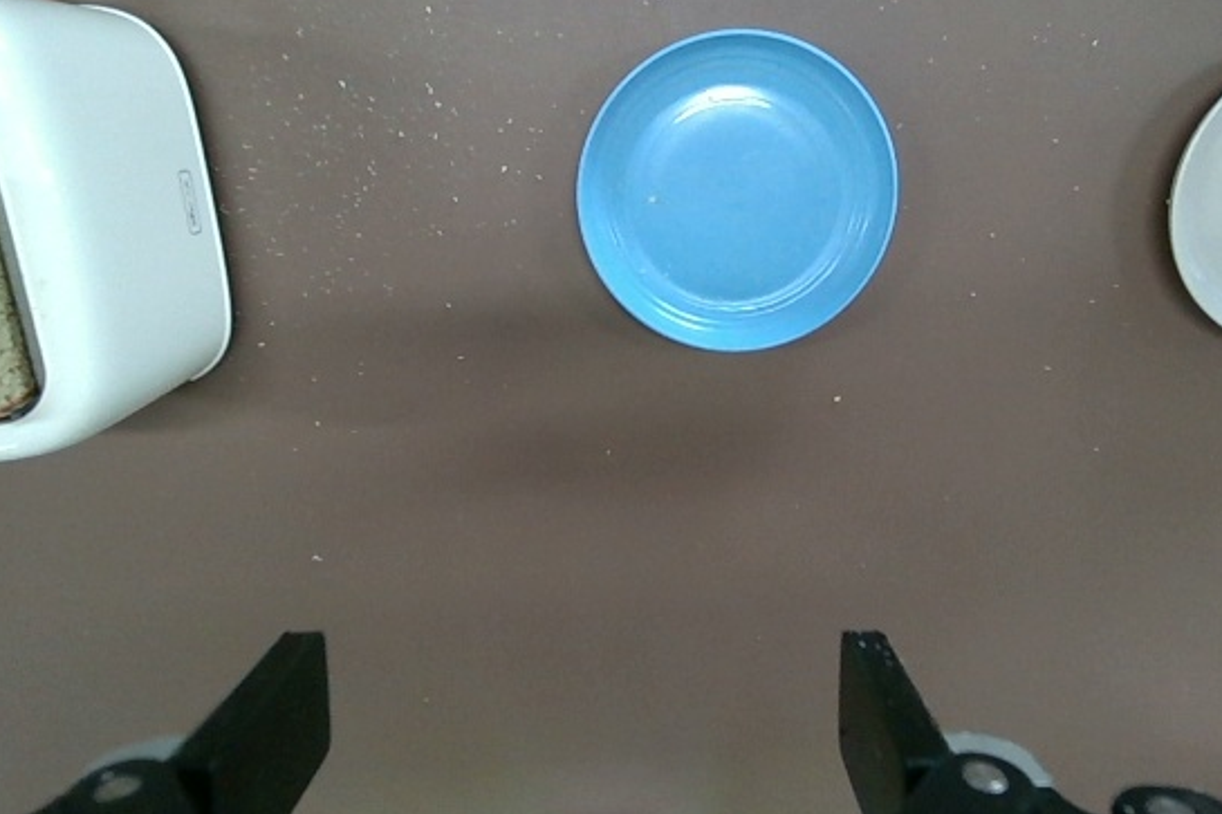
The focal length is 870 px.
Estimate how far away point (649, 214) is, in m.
0.555
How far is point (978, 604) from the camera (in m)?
0.639
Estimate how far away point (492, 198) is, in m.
0.558
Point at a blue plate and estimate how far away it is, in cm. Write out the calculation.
Position in the image: (736, 167)
Edges: (623, 305), (852, 77)
Span in the image = √((852 - 623)² + (305 - 77)²) = 323 px
Actual span ≈ 19.8 cm
Depth = focal length × actual span / span in the image = 870 × 19.8 / 323 = 53.3 cm
